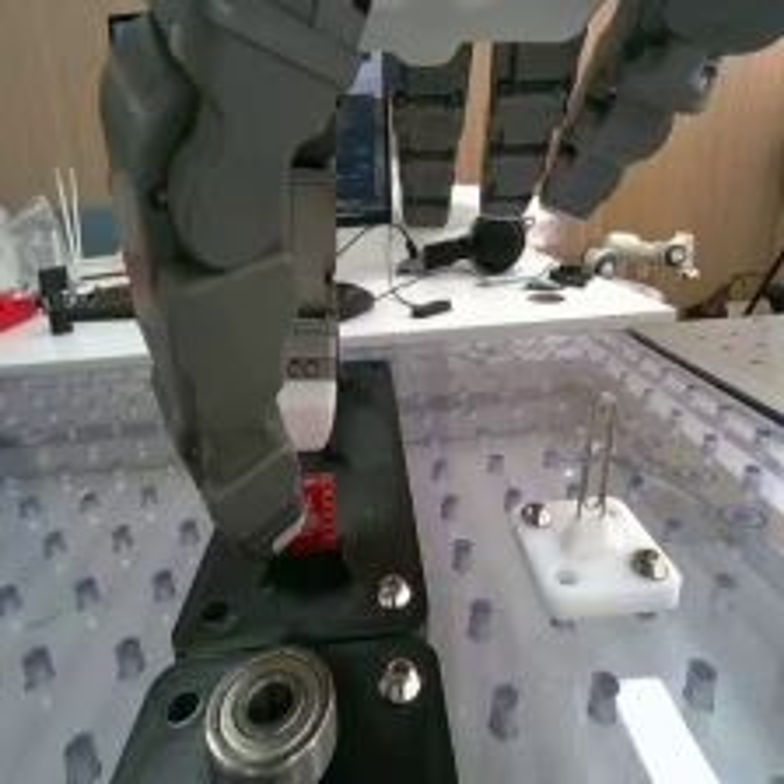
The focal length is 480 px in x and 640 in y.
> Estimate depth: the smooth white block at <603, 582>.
13.4 cm
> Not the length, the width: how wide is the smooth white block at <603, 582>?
3.9 cm
